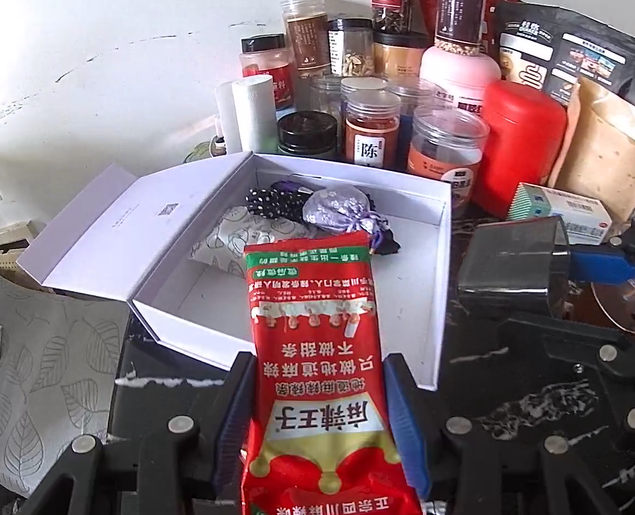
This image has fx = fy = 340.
Checking the surface at (584, 428) against the surface at (372, 131), the one with less depth is the surface at (584, 428).
The distance from the camera to the surface at (340, 109) is 42.6 centimetres.
From the lens, the surface at (372, 119) is about 34.7 centimetres away.
As for the surface at (466, 54) and the surface at (82, 477), the farther away is the surface at (466, 54).
